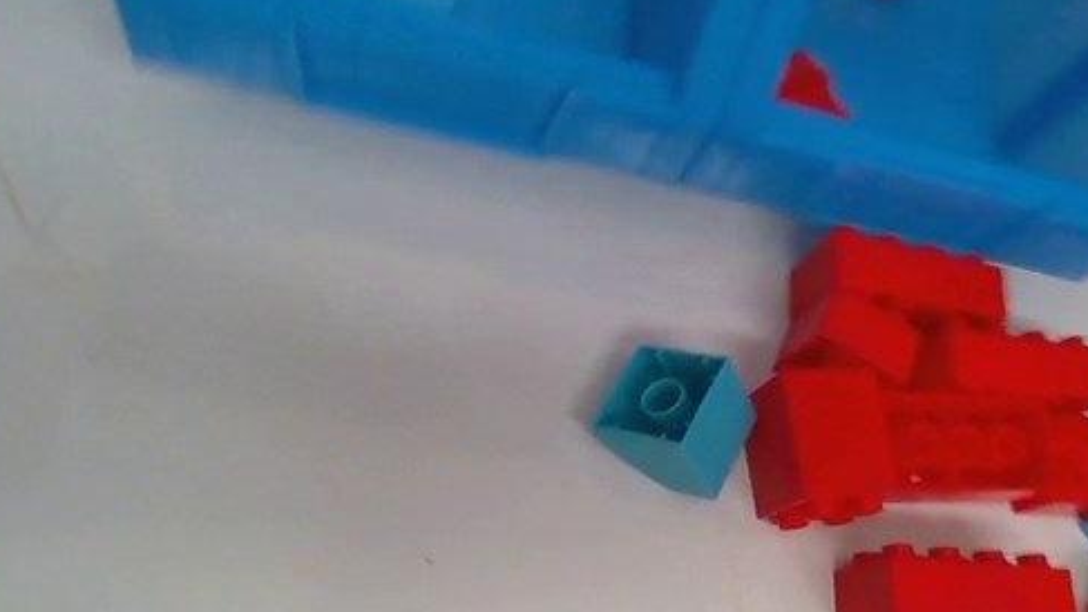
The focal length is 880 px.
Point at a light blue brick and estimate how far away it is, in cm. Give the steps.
Pixel: (675, 416)
Edge pixels: (617, 383), (743, 446)
Apparent size = √((743 - 617)² + (446 - 383)²) = 141 px
True size ≈ 4.1 cm
Depth = focal length × true size / apparent size = 880 × 4.1 / 141 = 25.6 cm
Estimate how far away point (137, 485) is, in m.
0.22
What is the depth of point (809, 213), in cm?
28.0
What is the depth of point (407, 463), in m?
0.24
